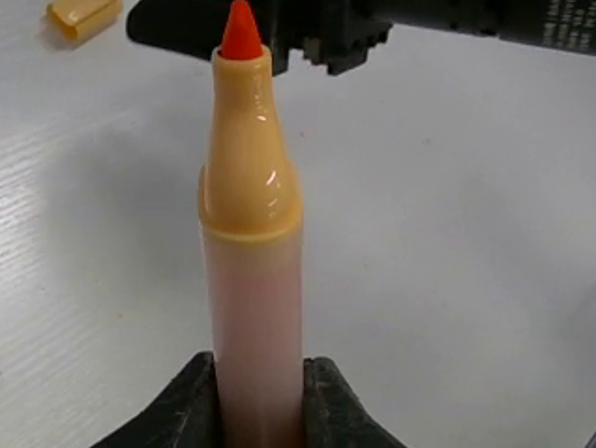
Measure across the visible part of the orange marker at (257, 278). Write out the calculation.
Real size ≈ 1.3 cm
Endpoints: (209, 278), (301, 278)
Apparent size = 301 − 209 = 92 px
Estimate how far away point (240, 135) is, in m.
0.09
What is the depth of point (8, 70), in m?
0.38
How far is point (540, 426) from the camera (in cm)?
49.7
